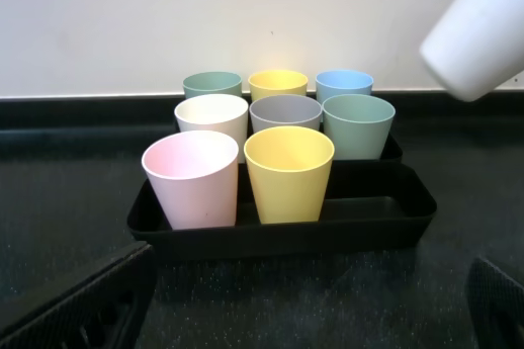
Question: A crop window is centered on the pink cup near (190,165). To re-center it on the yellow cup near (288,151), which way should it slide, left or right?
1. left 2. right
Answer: 2. right

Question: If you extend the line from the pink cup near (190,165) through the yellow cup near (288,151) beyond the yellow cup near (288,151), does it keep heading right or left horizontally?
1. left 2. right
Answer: 2. right

